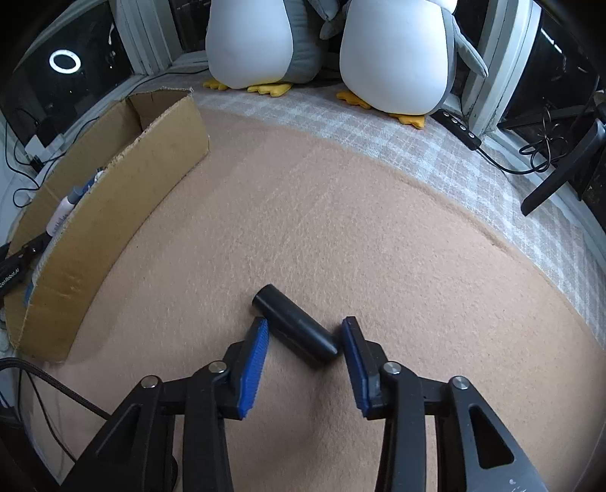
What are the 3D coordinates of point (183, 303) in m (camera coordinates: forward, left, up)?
(0.136, 0.078, -0.026)

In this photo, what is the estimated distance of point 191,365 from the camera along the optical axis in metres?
0.12

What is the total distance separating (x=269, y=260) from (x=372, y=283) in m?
0.07

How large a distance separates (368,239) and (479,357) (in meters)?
0.11

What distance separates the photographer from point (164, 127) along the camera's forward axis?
0.13 metres

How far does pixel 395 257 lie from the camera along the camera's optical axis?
143 mm

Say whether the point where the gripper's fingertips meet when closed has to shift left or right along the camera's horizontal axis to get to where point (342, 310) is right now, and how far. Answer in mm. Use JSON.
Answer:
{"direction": "right", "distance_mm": 21}

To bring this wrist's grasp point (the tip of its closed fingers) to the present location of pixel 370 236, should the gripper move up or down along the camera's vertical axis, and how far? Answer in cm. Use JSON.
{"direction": "up", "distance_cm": 5.4}

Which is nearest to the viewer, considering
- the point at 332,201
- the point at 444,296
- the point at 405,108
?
the point at 444,296

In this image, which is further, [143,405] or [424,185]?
[424,185]

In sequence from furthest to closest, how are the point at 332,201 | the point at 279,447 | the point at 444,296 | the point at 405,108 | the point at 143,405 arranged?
the point at 405,108 > the point at 332,201 > the point at 444,296 > the point at 279,447 > the point at 143,405

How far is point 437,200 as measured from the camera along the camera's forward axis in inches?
6.28

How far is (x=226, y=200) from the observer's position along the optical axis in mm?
166

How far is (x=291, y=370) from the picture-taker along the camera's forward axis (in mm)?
119

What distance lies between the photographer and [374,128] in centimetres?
20.0

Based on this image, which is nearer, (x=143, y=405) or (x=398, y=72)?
(x=143, y=405)

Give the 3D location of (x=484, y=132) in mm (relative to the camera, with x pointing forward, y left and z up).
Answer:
(197, -232, 168)

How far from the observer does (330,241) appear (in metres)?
0.15

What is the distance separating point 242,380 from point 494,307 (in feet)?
0.55

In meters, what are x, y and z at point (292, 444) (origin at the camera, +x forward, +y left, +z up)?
(0.102, 0.006, -0.100)

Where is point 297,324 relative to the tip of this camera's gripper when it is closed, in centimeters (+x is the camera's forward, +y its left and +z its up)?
(-1.2, 0.4, 0.5)

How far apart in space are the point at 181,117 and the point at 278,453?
234 millimetres

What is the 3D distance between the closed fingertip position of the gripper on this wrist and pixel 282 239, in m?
0.06

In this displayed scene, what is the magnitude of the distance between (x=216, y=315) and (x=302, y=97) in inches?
10.03

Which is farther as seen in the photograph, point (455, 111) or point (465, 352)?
point (455, 111)

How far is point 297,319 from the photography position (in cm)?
11.8

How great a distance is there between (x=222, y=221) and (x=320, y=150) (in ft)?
0.33
